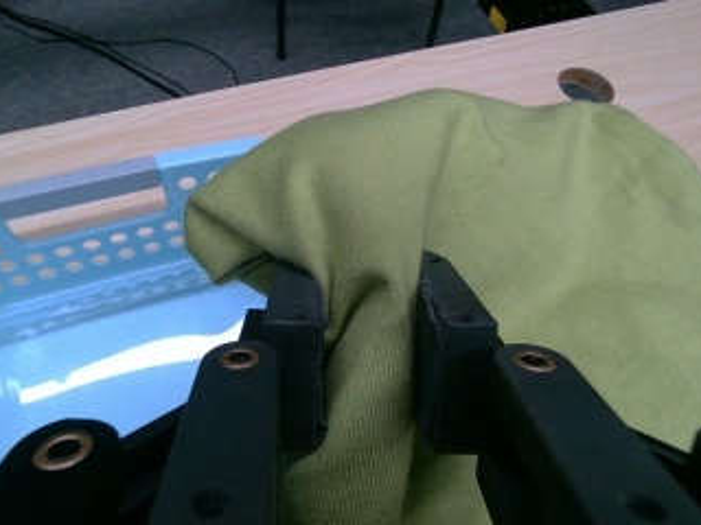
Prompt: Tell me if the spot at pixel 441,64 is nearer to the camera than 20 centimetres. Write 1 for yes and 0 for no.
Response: 0

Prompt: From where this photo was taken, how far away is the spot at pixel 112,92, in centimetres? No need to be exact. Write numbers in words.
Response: One hundred twenty-six centimetres

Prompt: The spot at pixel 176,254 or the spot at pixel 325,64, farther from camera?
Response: The spot at pixel 325,64

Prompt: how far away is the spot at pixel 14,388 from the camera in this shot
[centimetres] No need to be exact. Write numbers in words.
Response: Twenty-five centimetres

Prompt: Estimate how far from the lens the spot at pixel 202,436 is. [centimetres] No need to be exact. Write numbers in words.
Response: Five centimetres

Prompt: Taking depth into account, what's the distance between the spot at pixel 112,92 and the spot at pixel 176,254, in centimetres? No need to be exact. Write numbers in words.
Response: One hundred twenty centimetres

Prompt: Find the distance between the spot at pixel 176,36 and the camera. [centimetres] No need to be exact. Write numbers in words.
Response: One hundred thirty-nine centimetres

